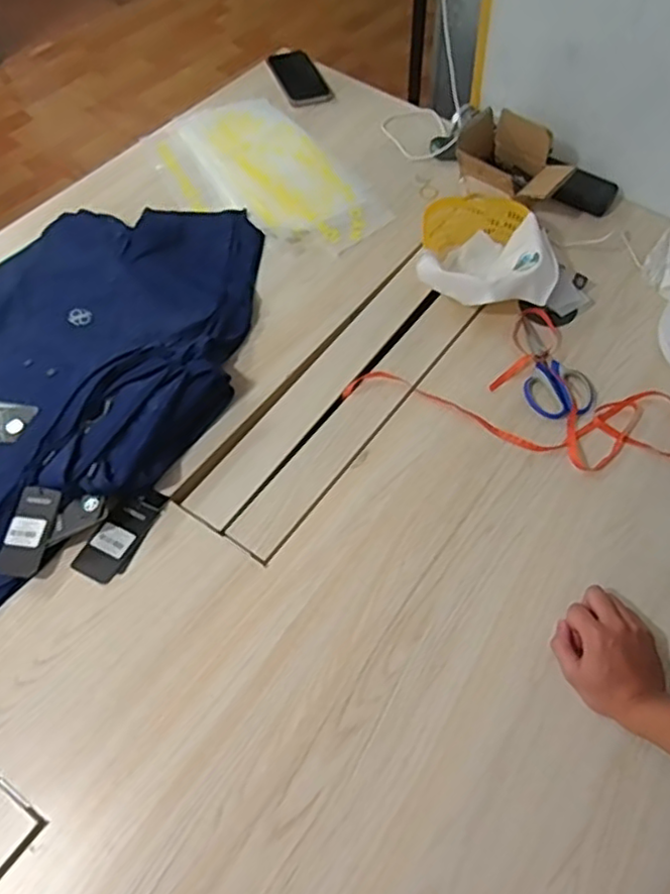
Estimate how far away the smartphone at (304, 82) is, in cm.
121.6
